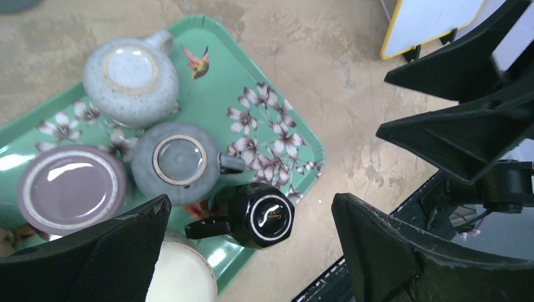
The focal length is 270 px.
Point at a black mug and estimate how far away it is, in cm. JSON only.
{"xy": [252, 210], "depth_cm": 27.4}
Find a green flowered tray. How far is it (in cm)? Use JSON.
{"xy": [232, 102], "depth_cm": 40.5}
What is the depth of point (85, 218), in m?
0.24
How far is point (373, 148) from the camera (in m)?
0.51
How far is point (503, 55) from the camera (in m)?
0.63
